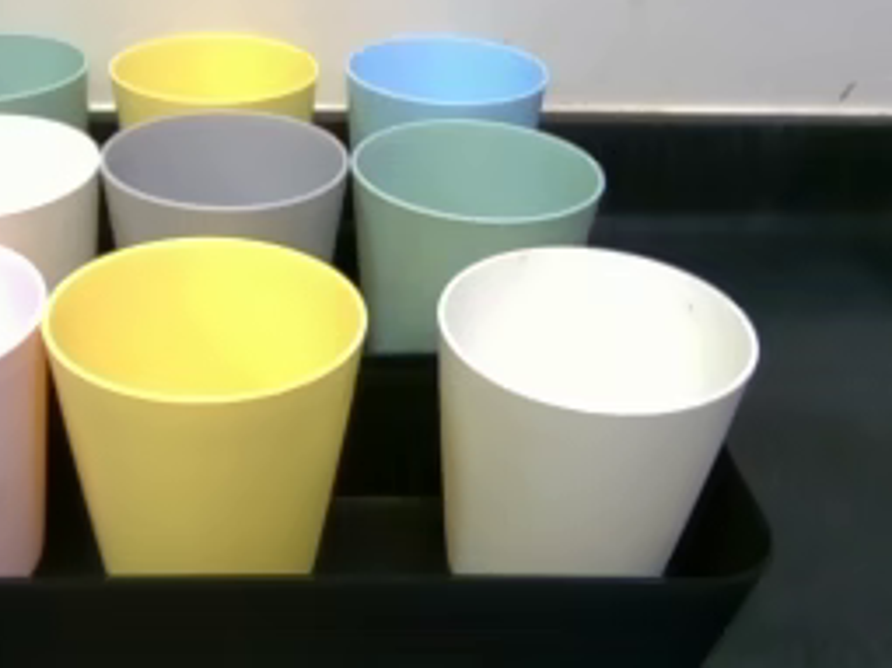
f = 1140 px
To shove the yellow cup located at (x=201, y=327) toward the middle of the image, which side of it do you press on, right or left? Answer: Left
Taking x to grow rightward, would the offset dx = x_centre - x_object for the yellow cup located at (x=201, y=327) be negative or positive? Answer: Positive
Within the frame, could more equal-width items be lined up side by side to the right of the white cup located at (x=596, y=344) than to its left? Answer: No
